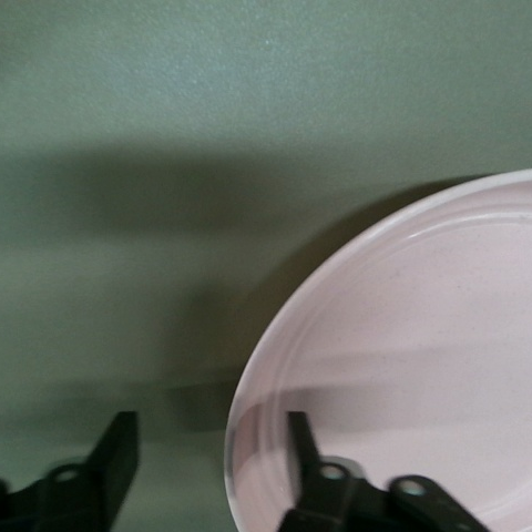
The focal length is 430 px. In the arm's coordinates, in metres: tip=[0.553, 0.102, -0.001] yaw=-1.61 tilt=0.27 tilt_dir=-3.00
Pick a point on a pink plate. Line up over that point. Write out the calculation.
Pink plate: at (430, 351)
Spot straight below the gripper: (211, 422)
Offset right in the image ~ 0.084 m
Offset up in the image ~ 0.030 m
Image right, in the arm's axes = (cos(yaw), sin(yaw)) = (cos(-1.61), sin(-1.61)) = (-0.039, -0.999)
Image up, in the arm's axes = (-sin(yaw), cos(yaw)) = (0.999, -0.039)
Move = offset right * image right + offset up * image up = 0.084 * (-0.039, -0.999) + 0.030 * (0.999, -0.039) = (0.027, -0.085) m
Target = tip + move = (0.553, 0.102) + (0.027, -0.085) = (0.580, 0.017) m
Distance to move = sqrt(0.027**2 + (-0.085)**2) = 0.089 m
Lined up before the move (within 0.02 m)? 0.089 >= 0.02, so no
